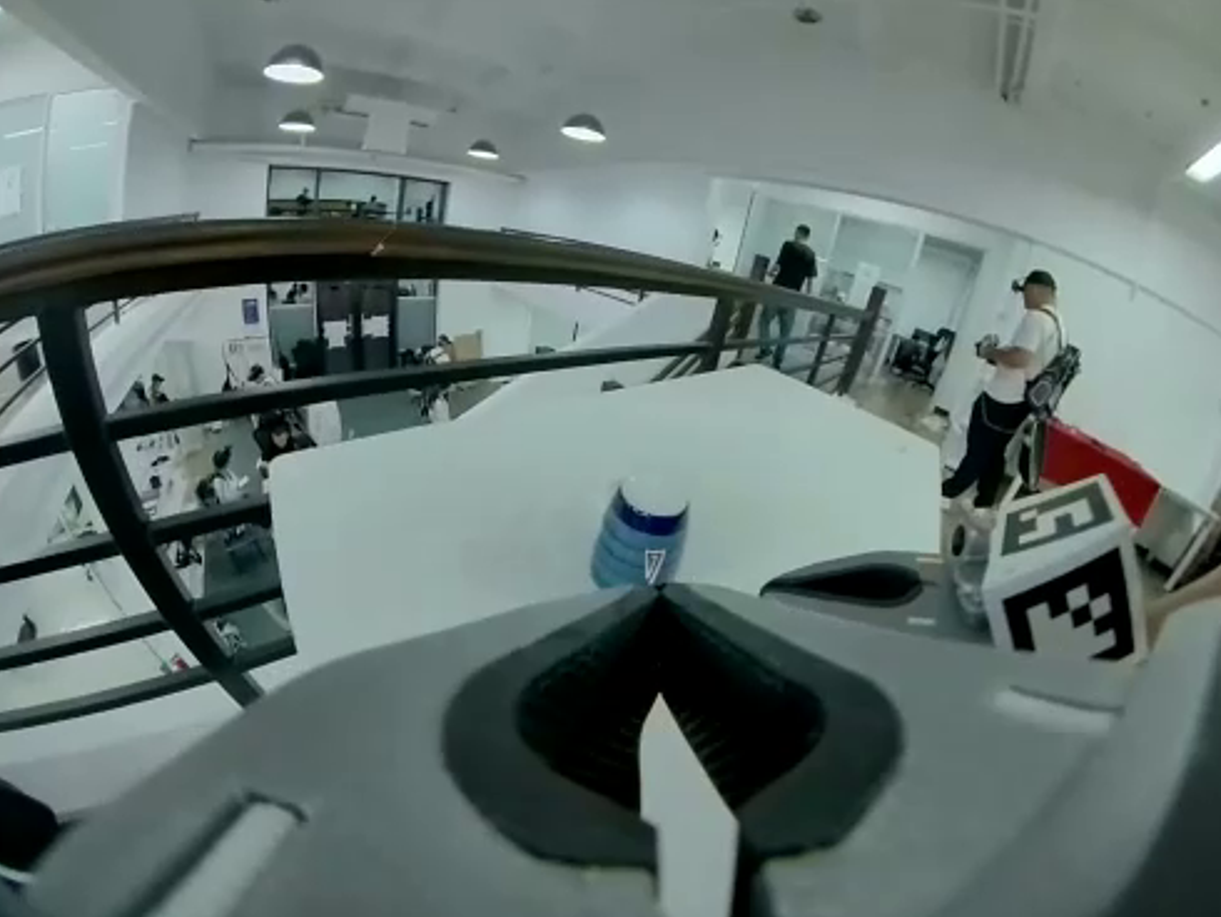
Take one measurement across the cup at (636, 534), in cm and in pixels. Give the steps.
Physical span ≈ 6.5 cm
Endpoints: (602, 527), (683, 544)
Apparent span = √((683 - 602)² + (544 - 527)²) = 83 px
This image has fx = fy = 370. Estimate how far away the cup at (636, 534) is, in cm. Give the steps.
Depth = focal length · physical span / apparent span = 370 · 6.5 / 83 = 29.0 cm
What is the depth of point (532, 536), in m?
0.345
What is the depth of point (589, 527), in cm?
38.1
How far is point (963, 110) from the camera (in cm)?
246.4
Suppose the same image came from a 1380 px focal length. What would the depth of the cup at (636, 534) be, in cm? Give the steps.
Depth = focal length · physical span / apparent span = 1380 · 6.5 / 83 = 108.1 cm
